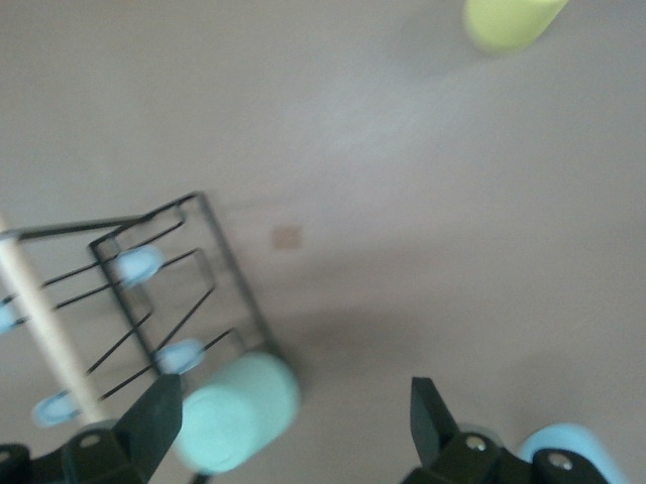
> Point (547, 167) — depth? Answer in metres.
0.36 m
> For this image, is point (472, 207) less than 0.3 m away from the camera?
no
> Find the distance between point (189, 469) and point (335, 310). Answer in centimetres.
25 cm
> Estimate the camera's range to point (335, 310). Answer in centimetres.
40 cm
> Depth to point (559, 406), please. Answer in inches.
16 in
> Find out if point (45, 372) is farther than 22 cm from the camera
yes
